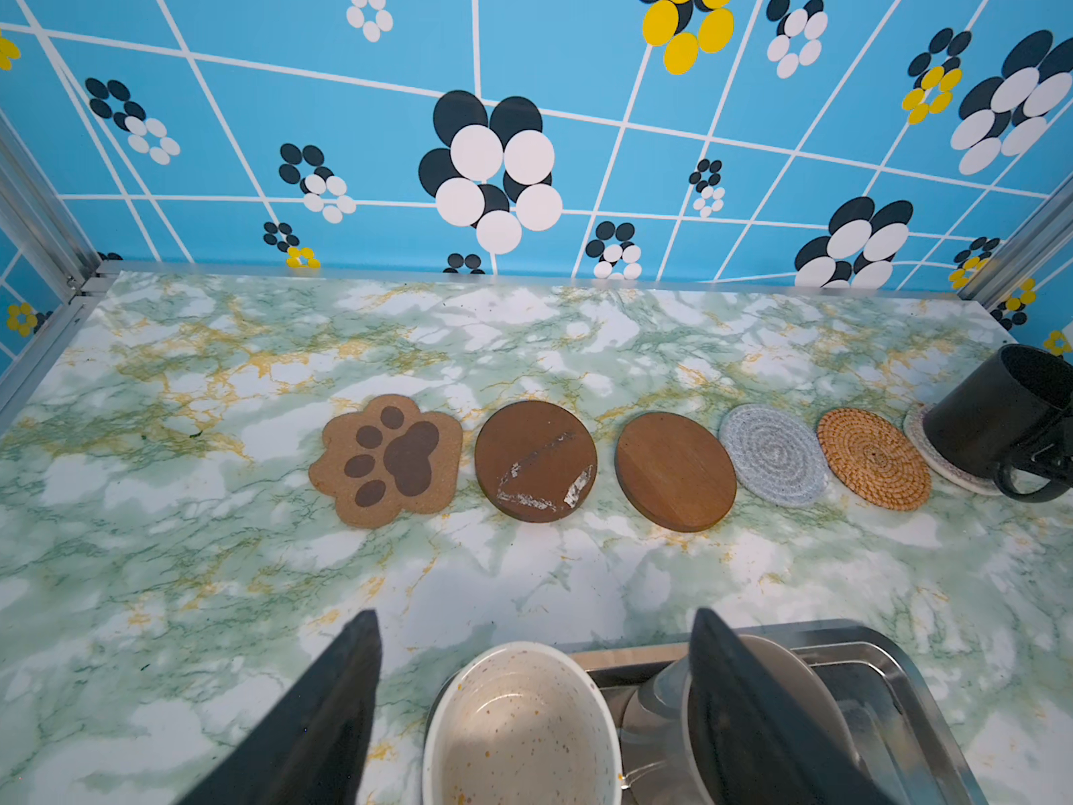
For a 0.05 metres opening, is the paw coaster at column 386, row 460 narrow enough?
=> No
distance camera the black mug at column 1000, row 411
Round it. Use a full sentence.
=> The camera's distance to the black mug at column 1000, row 411 comes out to 0.41 metres.
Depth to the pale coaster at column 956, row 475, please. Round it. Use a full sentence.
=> The pale coaster at column 956, row 475 is at a depth of 0.44 metres.
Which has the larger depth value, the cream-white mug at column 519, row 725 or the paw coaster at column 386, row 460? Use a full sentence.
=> Measured from the camera, the farther of the cream-white mug at column 519, row 725 and the paw coaster at column 386, row 460 is the paw coaster.
